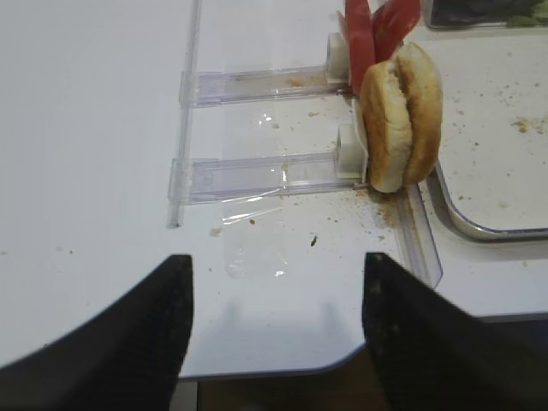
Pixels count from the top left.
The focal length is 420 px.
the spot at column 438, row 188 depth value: 12.4 inches
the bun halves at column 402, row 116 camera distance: 9.8 inches
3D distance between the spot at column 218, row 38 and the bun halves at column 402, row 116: 9.8 inches
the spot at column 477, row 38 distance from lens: 15.7 inches
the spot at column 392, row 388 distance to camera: 3.8 inches
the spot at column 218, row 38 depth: 16.8 inches
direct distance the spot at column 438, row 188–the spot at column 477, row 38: 7.0 inches
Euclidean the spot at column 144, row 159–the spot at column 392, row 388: 11.6 inches
